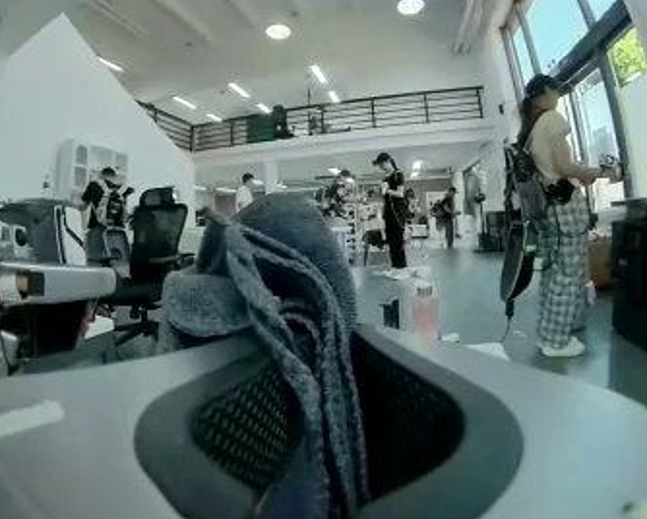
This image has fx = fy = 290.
- What depth does the camera see the surface at column 558, row 157 at?
- 3.9 ft
- I want to know how far the surface at column 425, row 24 is from the camera.
- 17.2 ft
- What distance separates the surface at column 142, row 30 from the camera?
- 17.7 ft
- Say the depth of the surface at column 458, row 41.
- 16.5 ft
- distance the surface at column 367, row 28 and the surface at column 425, row 24
- 4.8 ft
- Work out how far the surface at column 270, row 153 is from the camera's viewpoint.
- 20.5 ft
- Let me know the depth of the surface at column 357, row 72.
- 19.2 ft
